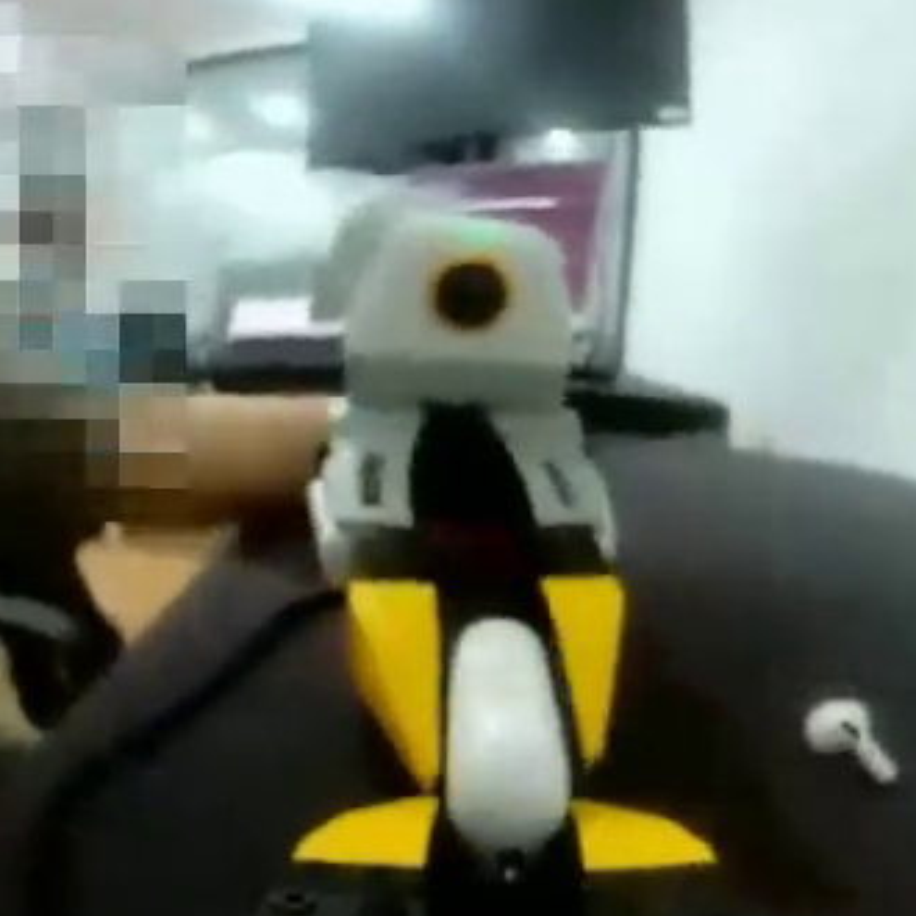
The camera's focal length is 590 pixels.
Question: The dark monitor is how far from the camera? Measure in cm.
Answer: 54.6

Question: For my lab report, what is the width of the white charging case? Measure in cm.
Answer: 2.2

